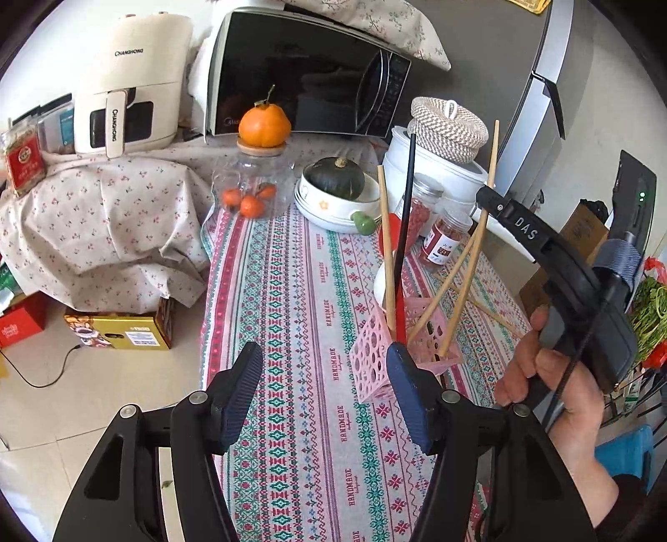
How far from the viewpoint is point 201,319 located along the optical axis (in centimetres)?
60.9

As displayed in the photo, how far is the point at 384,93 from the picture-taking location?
486 mm

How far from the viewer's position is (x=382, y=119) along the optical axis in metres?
0.544

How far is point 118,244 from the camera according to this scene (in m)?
0.371

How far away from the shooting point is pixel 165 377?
19.03 inches

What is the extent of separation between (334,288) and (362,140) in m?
0.483

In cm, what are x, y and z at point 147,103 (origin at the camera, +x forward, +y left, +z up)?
(28.3, 31.5, 31.4)

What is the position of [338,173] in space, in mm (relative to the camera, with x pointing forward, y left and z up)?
(403, -21, 182)

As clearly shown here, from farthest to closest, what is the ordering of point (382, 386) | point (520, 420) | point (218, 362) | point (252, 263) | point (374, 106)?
1. point (374, 106)
2. point (252, 263)
3. point (218, 362)
4. point (382, 386)
5. point (520, 420)

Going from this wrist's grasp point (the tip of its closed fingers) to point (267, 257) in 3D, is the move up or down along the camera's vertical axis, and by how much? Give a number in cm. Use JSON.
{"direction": "up", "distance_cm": 7.0}

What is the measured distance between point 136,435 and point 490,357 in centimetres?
44.1

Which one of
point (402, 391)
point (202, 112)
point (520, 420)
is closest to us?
point (520, 420)

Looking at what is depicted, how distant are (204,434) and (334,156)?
666 mm

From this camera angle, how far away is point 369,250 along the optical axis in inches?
17.52

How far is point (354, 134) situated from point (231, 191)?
1.131ft

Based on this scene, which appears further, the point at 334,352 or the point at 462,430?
the point at 334,352

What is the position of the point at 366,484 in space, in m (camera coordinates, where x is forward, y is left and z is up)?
(0.193, -0.040, -0.202)

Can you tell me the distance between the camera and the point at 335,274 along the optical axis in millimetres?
384

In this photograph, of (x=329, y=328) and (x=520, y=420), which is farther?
(x=329, y=328)

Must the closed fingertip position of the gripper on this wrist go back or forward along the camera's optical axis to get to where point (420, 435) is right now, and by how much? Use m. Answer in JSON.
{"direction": "back", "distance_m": 0.062}

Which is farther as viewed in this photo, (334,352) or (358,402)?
(334,352)

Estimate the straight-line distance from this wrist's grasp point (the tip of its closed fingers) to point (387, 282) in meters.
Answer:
0.081

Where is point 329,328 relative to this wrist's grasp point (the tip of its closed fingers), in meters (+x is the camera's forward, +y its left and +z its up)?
(0.186, -0.005, -0.024)

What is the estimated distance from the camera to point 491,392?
29.4cm

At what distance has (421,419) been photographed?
0.070 m

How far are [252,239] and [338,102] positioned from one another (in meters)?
0.366

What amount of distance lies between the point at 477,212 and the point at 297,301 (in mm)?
437
